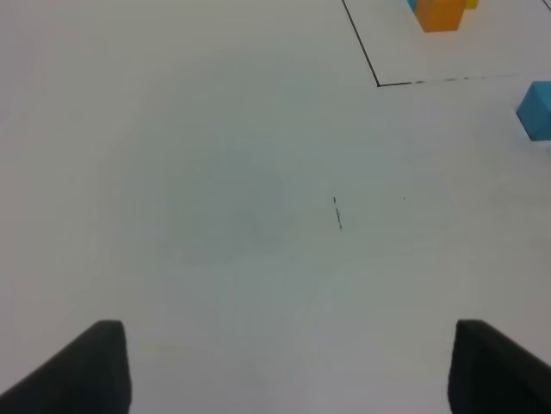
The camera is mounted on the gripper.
Are my fingertips within 900mm of the blue cube at (535,111)? Yes or no?

Yes.

